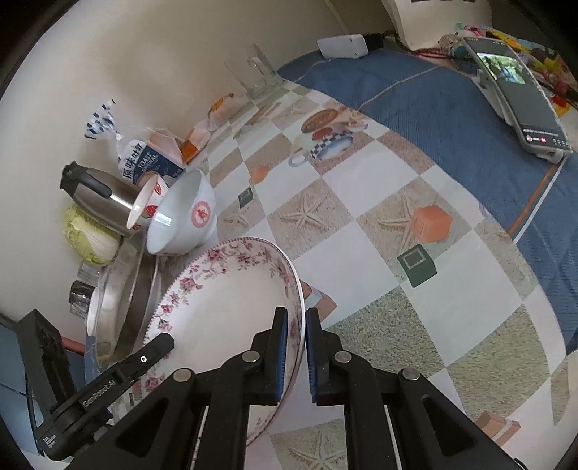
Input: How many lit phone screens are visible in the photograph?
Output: One.
Input: How far from the spot at pixel (236,319) is the checked tablecloth at pixel (361,231)? Round it.
Output: About 12 centimetres
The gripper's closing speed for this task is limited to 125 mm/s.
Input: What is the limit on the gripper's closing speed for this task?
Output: 125 mm/s.
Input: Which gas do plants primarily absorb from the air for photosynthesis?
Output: Carbon dioxide.
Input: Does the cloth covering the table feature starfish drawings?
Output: Yes, it does.
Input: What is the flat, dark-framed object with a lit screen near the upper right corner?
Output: It appears to be a mobile phone.
